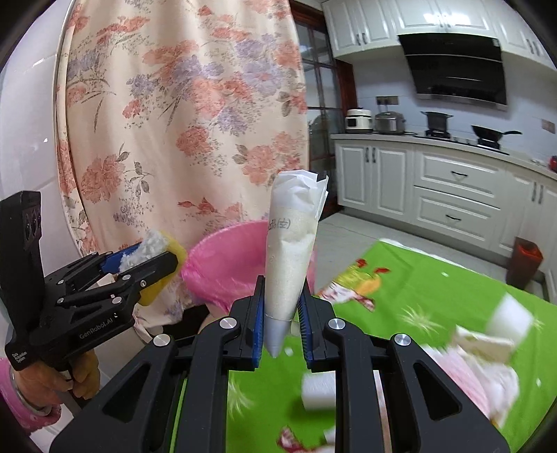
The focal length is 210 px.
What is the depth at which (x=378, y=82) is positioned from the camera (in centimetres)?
164.0

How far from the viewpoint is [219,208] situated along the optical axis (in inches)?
19.22

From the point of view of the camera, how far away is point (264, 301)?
100 mm

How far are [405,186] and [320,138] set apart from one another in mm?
975

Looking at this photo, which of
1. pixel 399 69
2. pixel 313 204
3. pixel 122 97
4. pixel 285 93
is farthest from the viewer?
pixel 399 69

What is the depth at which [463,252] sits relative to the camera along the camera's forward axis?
1194 mm

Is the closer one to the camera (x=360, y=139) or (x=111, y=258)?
(x=111, y=258)

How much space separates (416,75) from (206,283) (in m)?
2.087

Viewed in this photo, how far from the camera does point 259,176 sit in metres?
0.572

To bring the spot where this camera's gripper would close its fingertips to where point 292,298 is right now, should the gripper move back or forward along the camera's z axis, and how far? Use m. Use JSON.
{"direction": "back", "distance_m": 0.033}

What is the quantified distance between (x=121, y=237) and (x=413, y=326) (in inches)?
22.07

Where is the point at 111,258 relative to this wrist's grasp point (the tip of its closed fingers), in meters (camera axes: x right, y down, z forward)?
(-0.160, -0.010, 0.027)

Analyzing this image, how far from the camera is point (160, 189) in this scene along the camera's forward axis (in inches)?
16.85

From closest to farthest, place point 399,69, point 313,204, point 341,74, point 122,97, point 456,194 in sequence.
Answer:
point 313,204 < point 122,97 < point 456,194 < point 399,69 < point 341,74

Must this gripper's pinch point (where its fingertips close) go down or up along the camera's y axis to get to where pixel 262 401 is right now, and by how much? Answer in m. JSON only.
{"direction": "down", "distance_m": 0.165}

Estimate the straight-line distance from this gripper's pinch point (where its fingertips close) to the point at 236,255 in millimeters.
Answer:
373

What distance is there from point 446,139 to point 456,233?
69.9 centimetres

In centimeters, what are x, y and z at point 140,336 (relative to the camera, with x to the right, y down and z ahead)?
(-34.6, 26.3, 40.5)

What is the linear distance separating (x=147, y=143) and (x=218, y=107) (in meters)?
0.188

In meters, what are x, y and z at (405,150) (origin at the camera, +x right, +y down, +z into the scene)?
(0.938, -0.594, 1.323)

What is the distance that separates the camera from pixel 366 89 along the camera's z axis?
179.5 centimetres

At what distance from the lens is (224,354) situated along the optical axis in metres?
0.067

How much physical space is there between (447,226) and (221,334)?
1.738 metres

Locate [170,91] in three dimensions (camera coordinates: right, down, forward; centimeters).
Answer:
(-24.4, -31.0, 36.0)

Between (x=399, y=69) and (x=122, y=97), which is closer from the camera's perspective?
(x=122, y=97)

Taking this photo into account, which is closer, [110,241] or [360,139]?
[110,241]

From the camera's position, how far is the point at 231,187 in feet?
1.624
